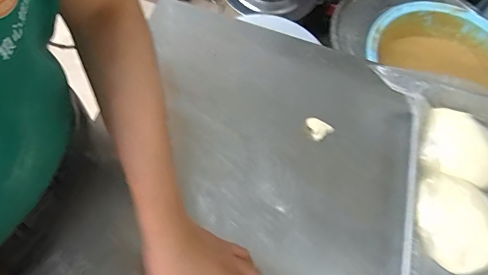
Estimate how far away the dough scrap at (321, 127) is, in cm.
54.6
